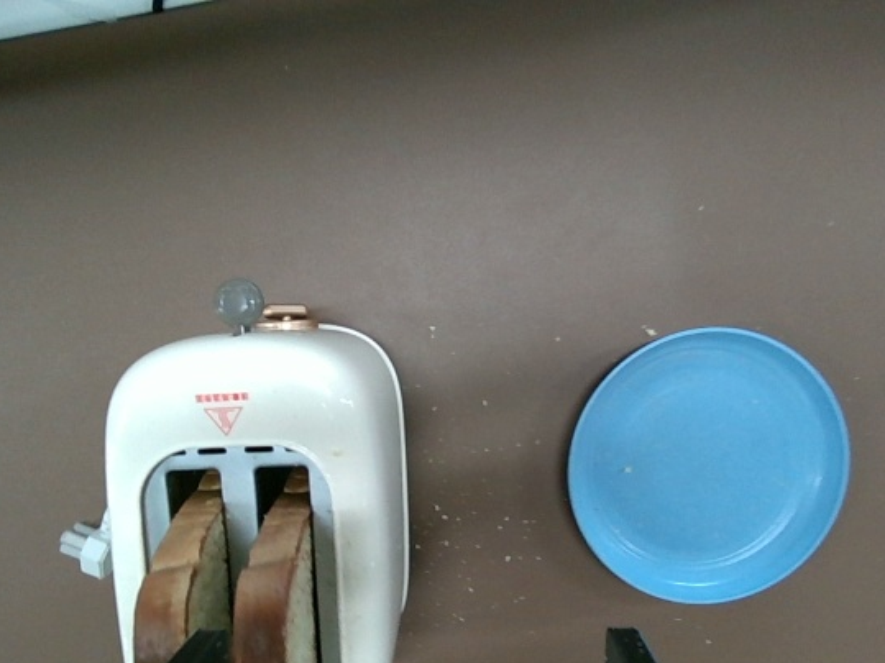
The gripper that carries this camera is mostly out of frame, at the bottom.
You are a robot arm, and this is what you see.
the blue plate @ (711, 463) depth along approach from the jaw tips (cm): 30.0
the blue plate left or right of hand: right
